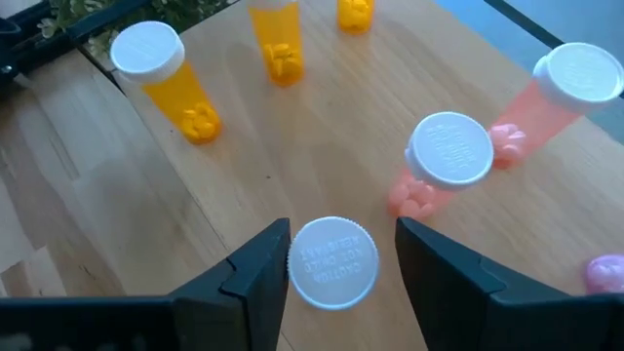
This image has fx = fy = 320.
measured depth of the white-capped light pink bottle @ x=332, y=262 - 8.9 cm
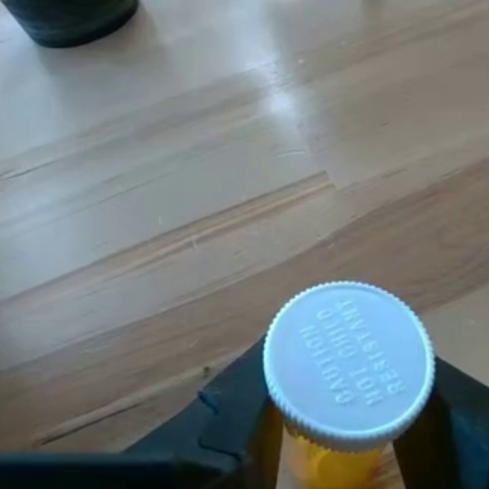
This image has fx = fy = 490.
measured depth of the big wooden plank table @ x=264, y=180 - 20.8 cm
